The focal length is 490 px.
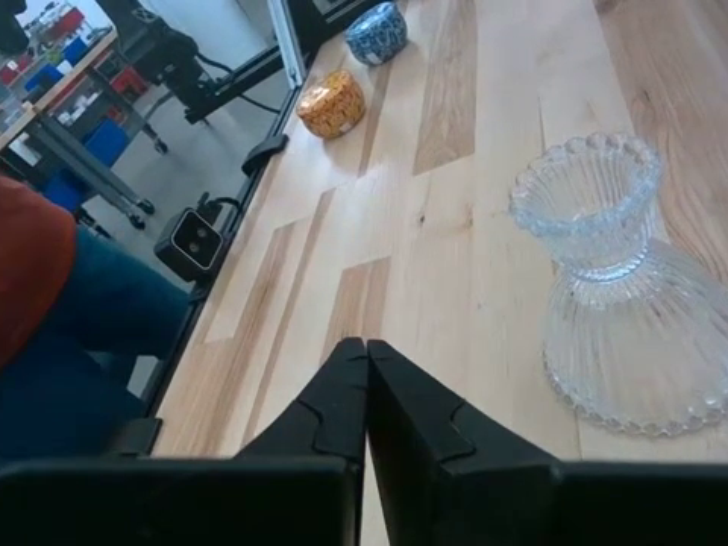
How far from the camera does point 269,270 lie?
15.13 inches

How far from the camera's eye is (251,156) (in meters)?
0.545

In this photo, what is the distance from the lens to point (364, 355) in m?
0.095

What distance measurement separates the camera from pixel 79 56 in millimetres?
3400

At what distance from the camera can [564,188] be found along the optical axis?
0.150 m

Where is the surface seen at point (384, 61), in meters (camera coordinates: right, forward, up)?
(0.021, 0.533, 0.227)

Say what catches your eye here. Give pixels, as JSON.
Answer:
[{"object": "clear ribbed glass holder", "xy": [636, 305]}]

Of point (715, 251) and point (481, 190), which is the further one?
point (481, 190)

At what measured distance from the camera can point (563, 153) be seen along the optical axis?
0.493 ft

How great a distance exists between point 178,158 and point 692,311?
12.093ft

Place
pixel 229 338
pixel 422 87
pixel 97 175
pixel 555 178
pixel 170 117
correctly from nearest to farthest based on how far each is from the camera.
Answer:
pixel 555 178 < pixel 229 338 < pixel 422 87 < pixel 97 175 < pixel 170 117

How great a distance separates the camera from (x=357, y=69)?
1.846 feet

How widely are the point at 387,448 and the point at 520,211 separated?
0.293 feet

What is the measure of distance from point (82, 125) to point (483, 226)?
3.747 metres

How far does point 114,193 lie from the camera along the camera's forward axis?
3163 millimetres

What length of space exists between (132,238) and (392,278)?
10.626 ft

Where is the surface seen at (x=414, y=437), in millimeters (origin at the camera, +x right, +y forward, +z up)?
(7, 69, -23)

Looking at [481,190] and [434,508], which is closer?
[434,508]
